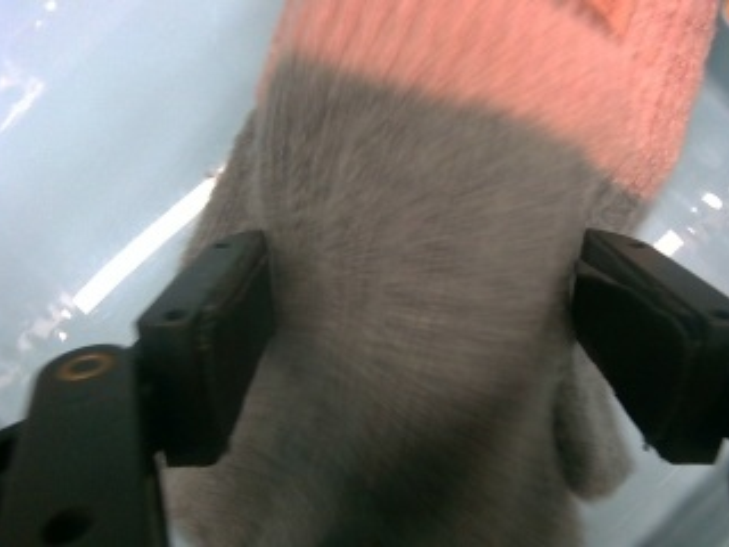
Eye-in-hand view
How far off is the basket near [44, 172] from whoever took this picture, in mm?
Measured from the camera, the basket near [44, 172] is 138 millimeters away.

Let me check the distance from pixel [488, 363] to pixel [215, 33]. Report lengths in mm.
The estimated distance from pixel [215, 33] to pixel [488, 363] is 114 millimeters.

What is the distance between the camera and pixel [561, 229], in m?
The distance between the lens and pixel [561, 229] is 0.097 meters.

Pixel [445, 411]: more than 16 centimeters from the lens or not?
No

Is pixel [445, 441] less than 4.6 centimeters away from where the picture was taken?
No

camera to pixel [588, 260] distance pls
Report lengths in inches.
Pixel [588, 260] has a depth from the camera of 3.8 inches.

